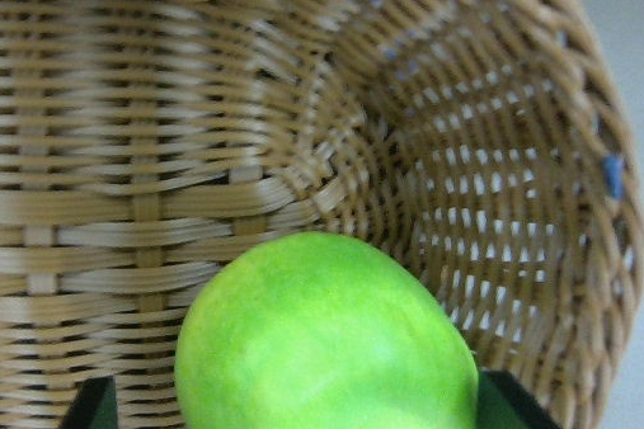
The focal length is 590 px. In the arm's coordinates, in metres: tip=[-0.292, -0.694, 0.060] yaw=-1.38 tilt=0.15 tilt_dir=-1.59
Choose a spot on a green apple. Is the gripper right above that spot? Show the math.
Green apple: pixel (324, 368)
Going straight down, the gripper lands at: (293, 389)
Error right in the image ≈ 0.004 m
Error up in the image ≈ 0.015 m
Image right, in the arm's axes = (cos(yaw), sin(yaw)) = (cos(-1.38), sin(-1.38)) = (0.190, -0.982)
Image up, in the arm's axes = (-sin(yaw), cos(yaw)) = (0.982, 0.190)
Move = error right * image right + error up * image up = 0.004 * (0.190, -0.982) + 0.015 * (0.982, 0.190) = (0.015, -0.001) m
Goal = tip + move = (-0.292, -0.694) + (0.015, -0.001) = (-0.277, -0.695) m
Length of the move = sqrt(0.015^2 + (-0.001)^2) = 0.015 m
Lined up (within 0.02 m)? 0.015 < 0.02, so yes
